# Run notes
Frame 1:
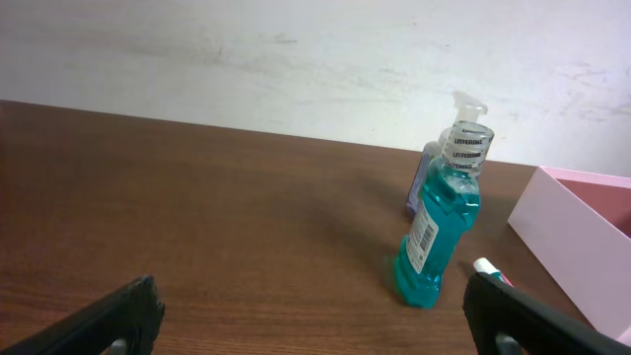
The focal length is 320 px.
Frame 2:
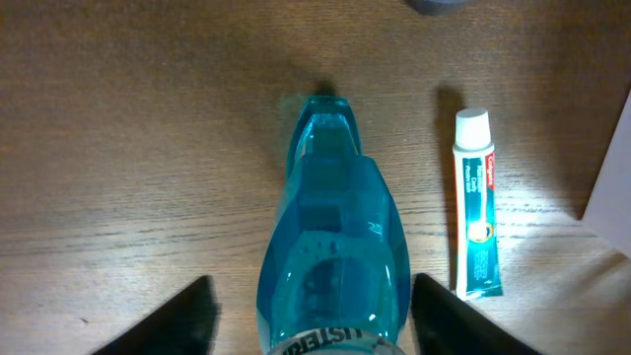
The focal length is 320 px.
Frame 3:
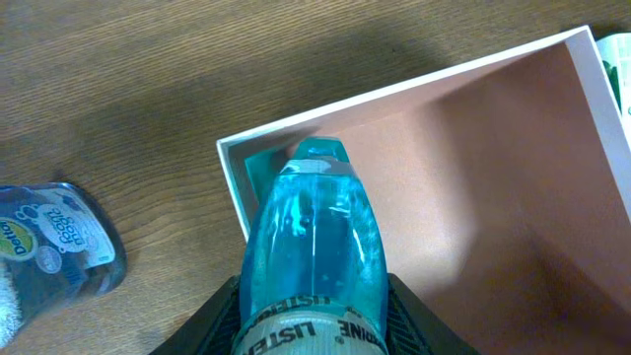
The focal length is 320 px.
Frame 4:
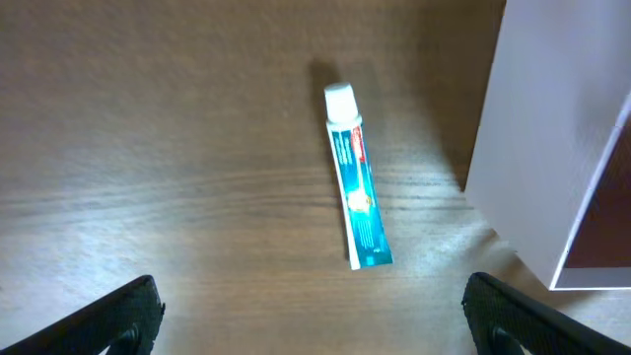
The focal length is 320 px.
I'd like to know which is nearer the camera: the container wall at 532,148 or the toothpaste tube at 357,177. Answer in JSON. {"estimate": "container wall"}
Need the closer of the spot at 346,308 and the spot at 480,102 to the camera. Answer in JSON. {"estimate": "spot at 480,102"}
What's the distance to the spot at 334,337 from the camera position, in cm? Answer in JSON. {"estimate_cm": 30.1}
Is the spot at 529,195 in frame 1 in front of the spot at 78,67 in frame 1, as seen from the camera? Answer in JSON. {"estimate": true}
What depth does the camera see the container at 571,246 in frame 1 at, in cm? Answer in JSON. {"estimate_cm": 35.5}
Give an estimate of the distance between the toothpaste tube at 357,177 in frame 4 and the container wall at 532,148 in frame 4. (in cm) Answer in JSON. {"estimate_cm": 9.5}
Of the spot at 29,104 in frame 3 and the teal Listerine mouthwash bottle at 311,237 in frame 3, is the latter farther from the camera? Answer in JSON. {"estimate": false}
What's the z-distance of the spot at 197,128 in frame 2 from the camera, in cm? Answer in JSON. {"estimate_cm": 19.2}
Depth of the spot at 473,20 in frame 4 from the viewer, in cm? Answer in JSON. {"estimate_cm": 18.4}
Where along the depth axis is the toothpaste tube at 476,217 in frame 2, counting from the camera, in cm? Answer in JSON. {"estimate_cm": 19.5}
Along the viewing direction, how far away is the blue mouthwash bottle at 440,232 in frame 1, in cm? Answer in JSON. {"estimate_cm": 27.1}
